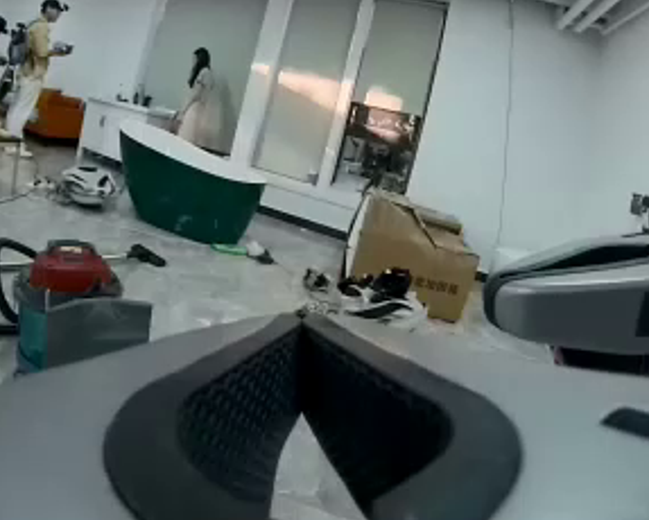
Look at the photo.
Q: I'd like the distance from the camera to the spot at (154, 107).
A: It's about 3.28 m away.
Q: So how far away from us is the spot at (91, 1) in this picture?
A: It's about 3.23 m away.
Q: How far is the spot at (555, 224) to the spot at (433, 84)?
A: Best guess: 1.81 m.
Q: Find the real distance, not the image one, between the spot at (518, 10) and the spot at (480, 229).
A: 2.22 m
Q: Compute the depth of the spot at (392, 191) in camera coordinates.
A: 3.42 m.
